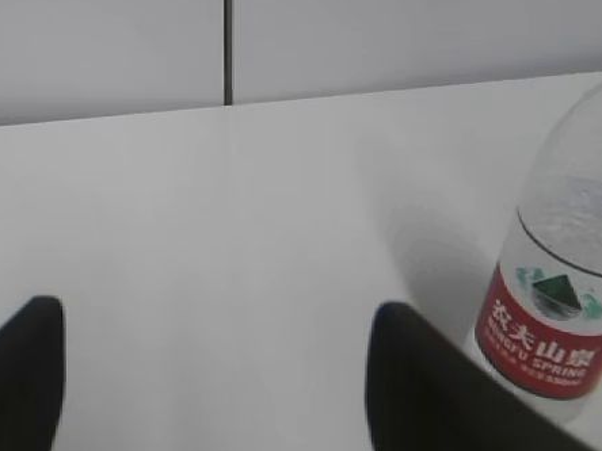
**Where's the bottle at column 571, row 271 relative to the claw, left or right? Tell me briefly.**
Pretty sure it's right.

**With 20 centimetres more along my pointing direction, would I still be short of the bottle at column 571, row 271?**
no

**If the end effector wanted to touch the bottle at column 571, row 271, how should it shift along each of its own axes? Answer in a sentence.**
It's 14.6 centimetres to the right, 7.3 centimetres down and 14.2 centimetres forward in the gripper's frame.

